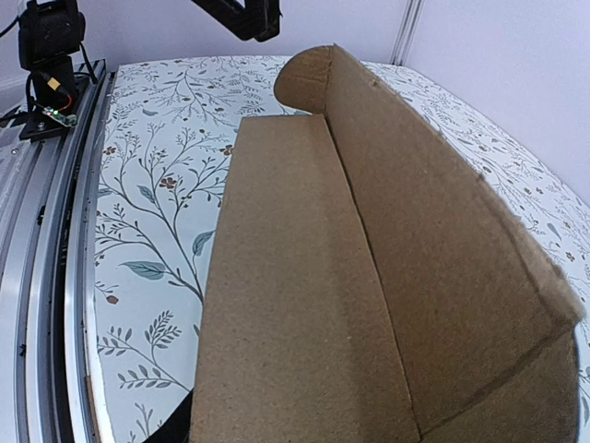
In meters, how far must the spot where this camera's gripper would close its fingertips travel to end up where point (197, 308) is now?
0.111

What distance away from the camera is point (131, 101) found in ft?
1.211

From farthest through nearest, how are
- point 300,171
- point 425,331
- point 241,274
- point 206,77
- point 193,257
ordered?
point 206,77
point 193,257
point 300,171
point 241,274
point 425,331

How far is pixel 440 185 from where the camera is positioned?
0.061 metres

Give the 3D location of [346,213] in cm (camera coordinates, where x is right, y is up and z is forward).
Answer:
(1.7, 0.2, 10.9)

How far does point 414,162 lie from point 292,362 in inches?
2.17

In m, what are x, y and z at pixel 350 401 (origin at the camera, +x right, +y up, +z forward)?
(0.012, -0.040, 0.060)

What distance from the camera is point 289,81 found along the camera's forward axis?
17.0cm

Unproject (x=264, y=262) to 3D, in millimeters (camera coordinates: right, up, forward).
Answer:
(-9, -12, 91)

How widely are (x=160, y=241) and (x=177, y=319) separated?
66 millimetres

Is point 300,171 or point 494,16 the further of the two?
point 494,16

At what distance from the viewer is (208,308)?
0.078 m

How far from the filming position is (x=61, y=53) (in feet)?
0.933

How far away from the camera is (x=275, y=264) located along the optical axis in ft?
0.297

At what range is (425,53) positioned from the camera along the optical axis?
69.3 centimetres

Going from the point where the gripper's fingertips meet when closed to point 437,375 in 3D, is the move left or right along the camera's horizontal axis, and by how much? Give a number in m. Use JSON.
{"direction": "right", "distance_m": 0.026}

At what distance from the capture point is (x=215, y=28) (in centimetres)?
54.4

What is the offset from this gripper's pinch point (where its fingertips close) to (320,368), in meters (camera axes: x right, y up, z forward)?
(0.004, 0.019, -0.027)

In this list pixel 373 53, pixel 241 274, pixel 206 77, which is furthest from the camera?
pixel 373 53

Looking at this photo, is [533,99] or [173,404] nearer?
[173,404]

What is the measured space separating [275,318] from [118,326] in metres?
0.141

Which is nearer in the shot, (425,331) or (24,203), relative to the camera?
(425,331)

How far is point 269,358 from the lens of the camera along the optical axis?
0.067 metres

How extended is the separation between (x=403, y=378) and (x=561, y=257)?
14.33 inches

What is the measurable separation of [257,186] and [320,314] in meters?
0.060

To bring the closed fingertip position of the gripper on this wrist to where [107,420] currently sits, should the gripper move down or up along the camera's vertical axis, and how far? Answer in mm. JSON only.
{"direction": "down", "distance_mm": 56}

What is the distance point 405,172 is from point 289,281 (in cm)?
4.3
